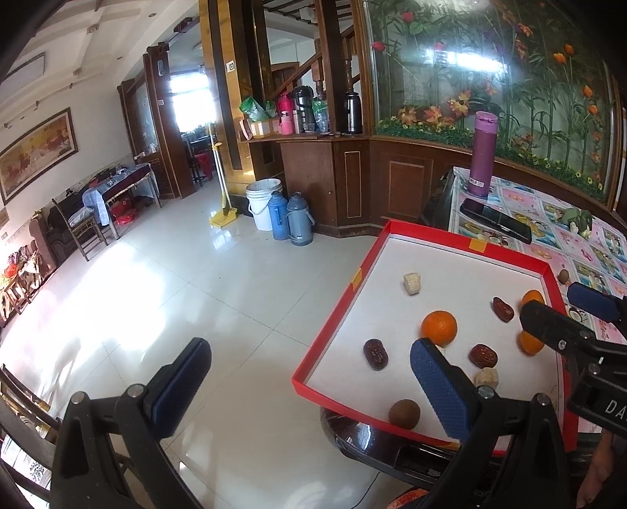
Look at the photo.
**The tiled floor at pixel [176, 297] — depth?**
141.6 centimetres

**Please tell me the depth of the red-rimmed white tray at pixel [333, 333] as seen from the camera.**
21.2 centimetres

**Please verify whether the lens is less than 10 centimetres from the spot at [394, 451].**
nope

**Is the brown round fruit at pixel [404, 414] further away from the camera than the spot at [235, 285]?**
nope

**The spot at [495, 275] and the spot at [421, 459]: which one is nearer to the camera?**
the spot at [421, 459]

